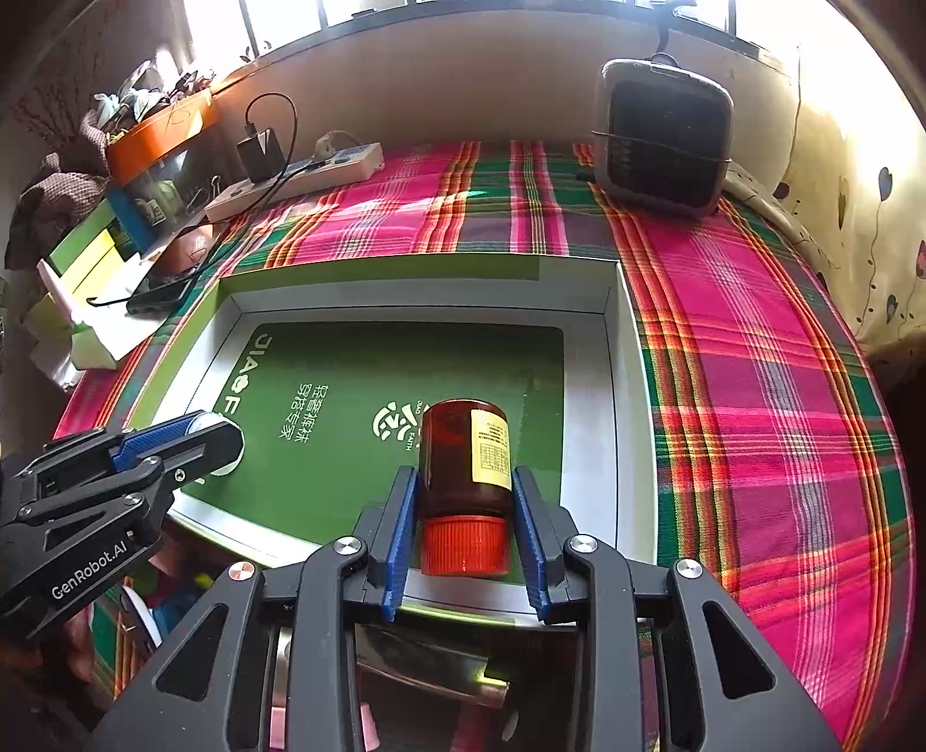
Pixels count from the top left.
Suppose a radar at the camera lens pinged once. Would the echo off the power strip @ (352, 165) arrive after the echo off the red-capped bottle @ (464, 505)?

yes

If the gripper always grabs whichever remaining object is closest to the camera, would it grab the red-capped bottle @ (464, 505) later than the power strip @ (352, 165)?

no

